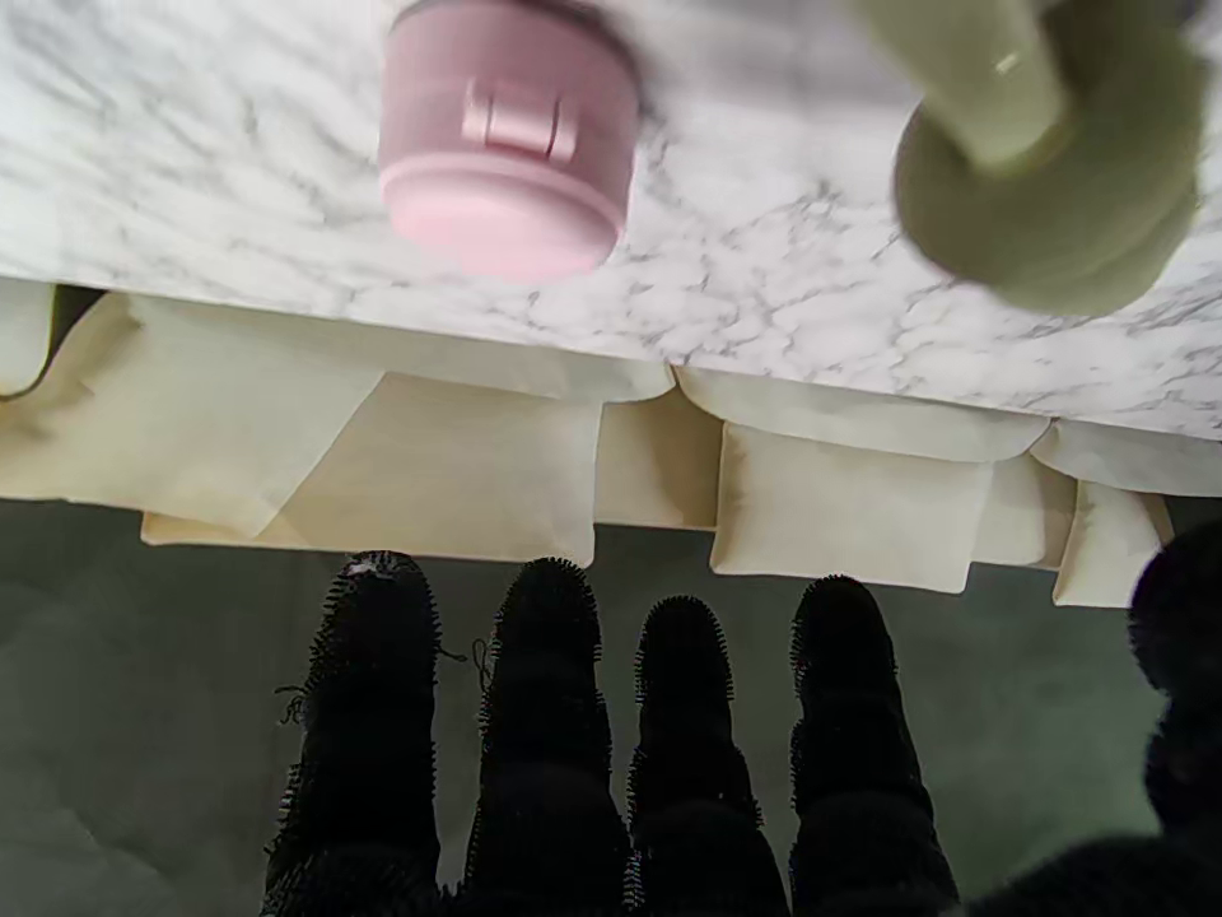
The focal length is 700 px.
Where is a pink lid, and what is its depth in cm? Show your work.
Position in the image: (511, 87)
Edge pixels: (383, 126), (632, 153)
Apparent size = √((632 − 383)² + (153 − 126)²) = 250 px
Actual size ≈ 5.8 cm
Distance = focal length × actual size / apparent size = 700 × 5.8 / 250 = 16.2 cm
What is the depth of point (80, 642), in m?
0.465
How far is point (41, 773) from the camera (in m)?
0.454
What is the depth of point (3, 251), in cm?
35.6
